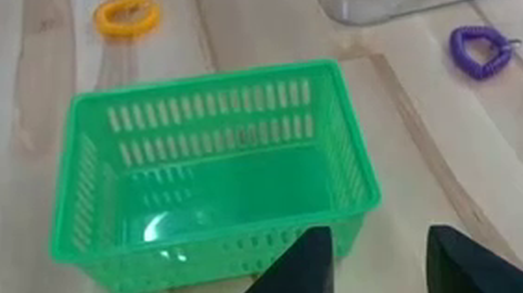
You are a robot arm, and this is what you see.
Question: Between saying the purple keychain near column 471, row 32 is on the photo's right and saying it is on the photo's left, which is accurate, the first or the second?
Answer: The first.

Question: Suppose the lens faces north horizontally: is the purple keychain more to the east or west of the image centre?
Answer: East.

